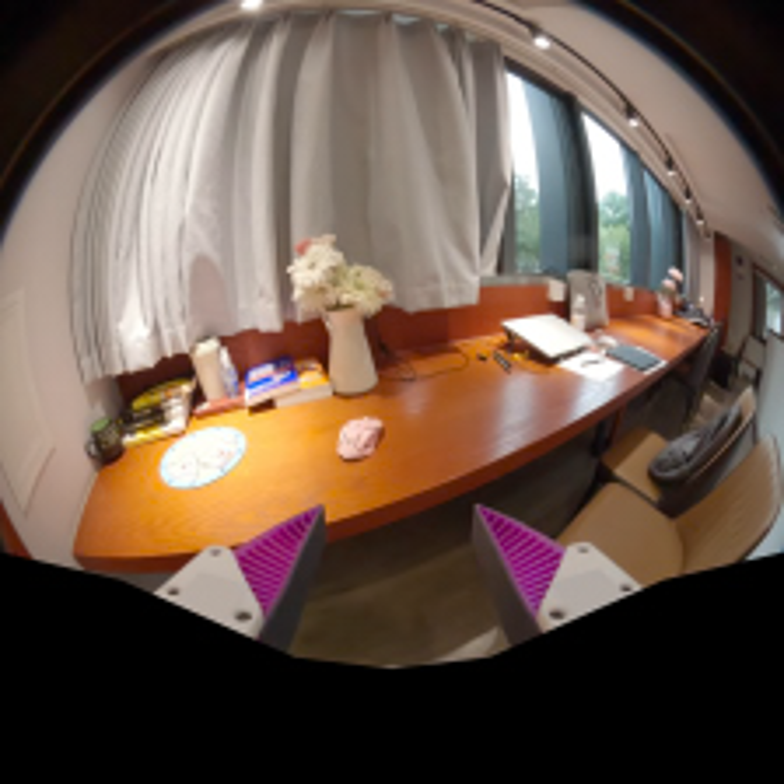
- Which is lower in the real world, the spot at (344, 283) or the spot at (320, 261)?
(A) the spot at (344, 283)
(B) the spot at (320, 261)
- (A) the spot at (344, 283)
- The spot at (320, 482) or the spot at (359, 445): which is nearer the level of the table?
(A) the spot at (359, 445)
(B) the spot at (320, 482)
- (B) the spot at (320, 482)
